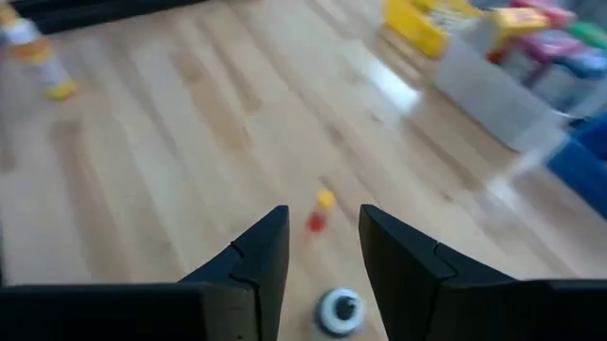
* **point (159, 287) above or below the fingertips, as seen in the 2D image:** below
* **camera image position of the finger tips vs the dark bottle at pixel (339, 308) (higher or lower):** higher
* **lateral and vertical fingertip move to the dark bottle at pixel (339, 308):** 1 inch to the right, 6 inches down
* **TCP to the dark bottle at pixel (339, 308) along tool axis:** 4 inches
